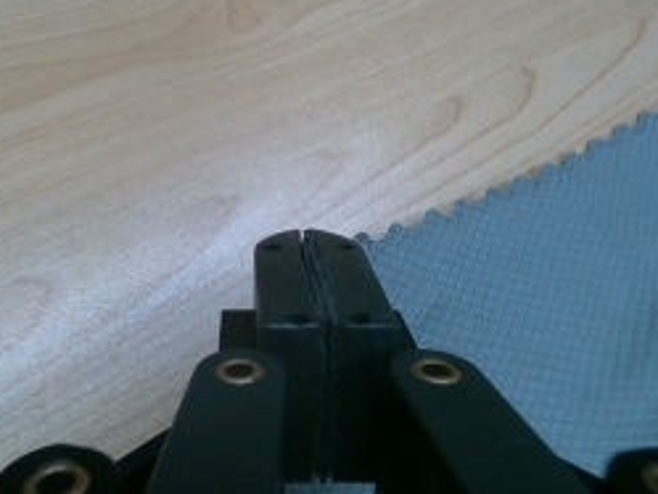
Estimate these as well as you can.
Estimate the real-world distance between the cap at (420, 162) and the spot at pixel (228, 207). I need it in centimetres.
Cap not visible
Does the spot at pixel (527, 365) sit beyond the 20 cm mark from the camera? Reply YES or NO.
NO
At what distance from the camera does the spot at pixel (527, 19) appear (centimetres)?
21.7
